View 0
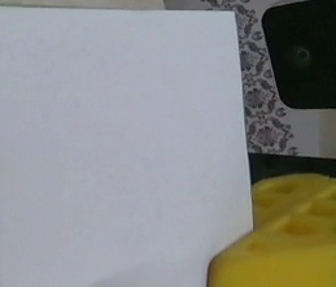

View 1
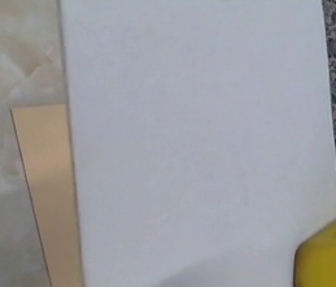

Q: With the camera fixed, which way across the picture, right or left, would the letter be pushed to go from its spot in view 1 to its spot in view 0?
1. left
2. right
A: 1
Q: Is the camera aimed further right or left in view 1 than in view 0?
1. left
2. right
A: 1
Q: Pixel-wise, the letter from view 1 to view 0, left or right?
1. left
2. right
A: 1
